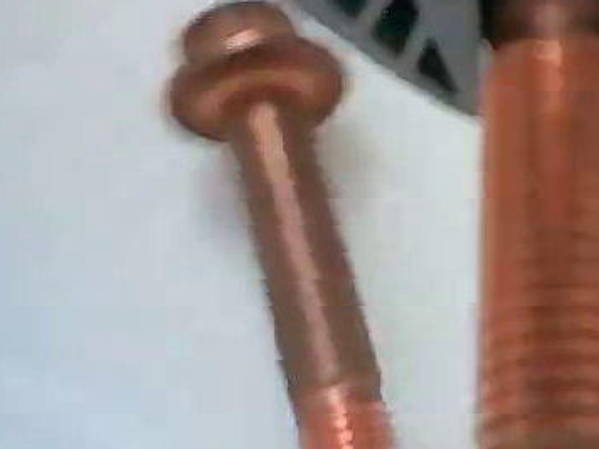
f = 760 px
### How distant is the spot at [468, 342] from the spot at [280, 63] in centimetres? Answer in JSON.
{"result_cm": 9.3}

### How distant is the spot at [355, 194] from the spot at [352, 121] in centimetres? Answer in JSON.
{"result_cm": 1.8}

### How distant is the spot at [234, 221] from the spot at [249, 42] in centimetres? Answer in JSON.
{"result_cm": 5.5}

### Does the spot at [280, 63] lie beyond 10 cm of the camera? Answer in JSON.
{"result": true}

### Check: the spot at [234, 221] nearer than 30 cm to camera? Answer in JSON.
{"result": true}

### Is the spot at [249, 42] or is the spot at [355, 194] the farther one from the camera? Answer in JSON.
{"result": "spot at [355, 194]"}

